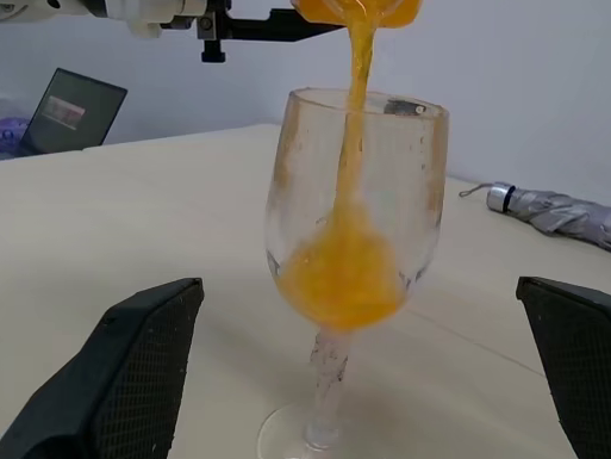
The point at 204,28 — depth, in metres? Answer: 0.271m
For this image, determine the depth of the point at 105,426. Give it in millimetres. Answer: 60mm
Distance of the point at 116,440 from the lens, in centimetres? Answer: 6.3cm
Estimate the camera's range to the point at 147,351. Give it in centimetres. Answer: 7.4cm
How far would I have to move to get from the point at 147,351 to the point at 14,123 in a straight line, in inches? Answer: 45.4in
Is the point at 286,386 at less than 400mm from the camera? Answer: yep
